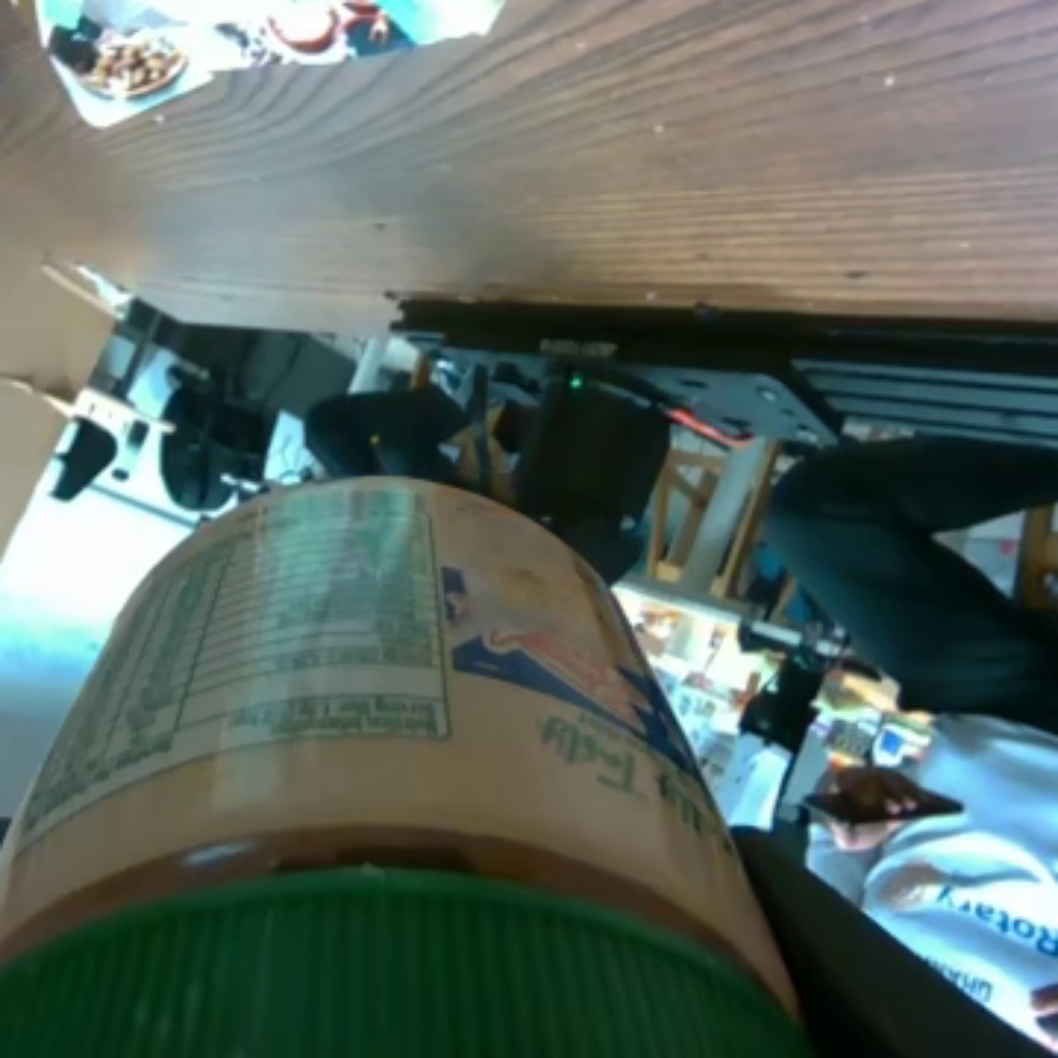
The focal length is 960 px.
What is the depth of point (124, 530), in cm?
377.5
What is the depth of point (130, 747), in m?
0.079
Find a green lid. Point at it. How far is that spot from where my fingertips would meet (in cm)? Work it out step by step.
Where the fingertips would meet: pixel (398, 874), depth ≈ 9.5 cm
Green lid: pixel (365, 959), depth ≈ 5.8 cm
Ahead = object depth − fingertip depth = 5.8 − 9.5 = -3.7 cm
Right of the fingertips ≈ -0.2 cm
Down from the fingertips ≈ -0.8 cm
Straight-line distance = √(ahead² + right² + down²) = √((-3.7)² + (-0.2)² + (-0.8)²) = 3.8 cm
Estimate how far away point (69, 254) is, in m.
0.799
